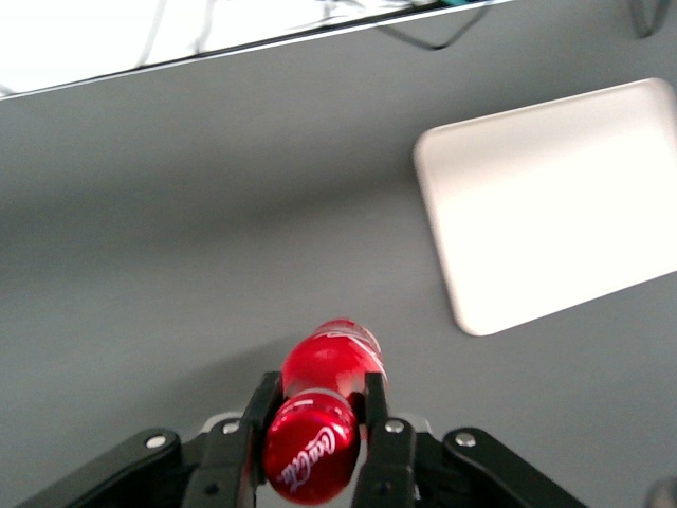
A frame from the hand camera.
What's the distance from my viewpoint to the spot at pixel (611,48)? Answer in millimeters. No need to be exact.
553 millimetres
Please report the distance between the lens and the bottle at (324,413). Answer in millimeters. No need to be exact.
117 millimetres
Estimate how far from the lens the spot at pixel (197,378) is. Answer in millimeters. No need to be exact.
454 millimetres
